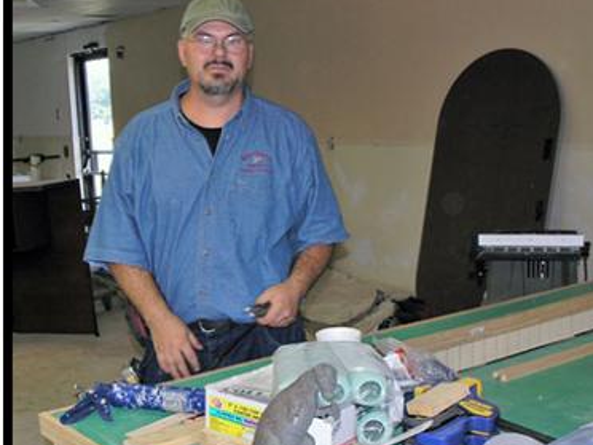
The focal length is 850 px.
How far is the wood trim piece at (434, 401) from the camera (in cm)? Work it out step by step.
Edge pixels: (409, 416), (464, 382)
Actual span: about 10.5 cm
Span in the image = sqrt((464 - 409)^2 + (416 - 382)^2) = 65 px
Depth = focal length * actual span / span in the image = 850 * 10.5 / 65 = 137.3 cm
